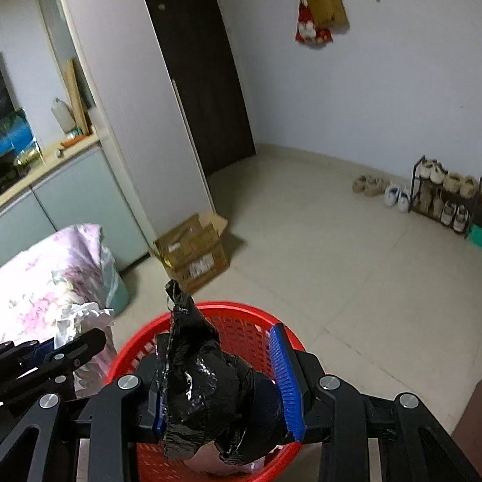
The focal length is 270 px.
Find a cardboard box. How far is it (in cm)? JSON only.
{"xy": [191, 254], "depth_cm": 114.3}
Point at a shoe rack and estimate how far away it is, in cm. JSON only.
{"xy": [447, 196], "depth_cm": 105.4}
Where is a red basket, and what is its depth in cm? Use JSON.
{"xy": [242, 327], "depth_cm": 28.9}
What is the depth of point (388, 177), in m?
1.52
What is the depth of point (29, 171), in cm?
100.3
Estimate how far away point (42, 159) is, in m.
1.16
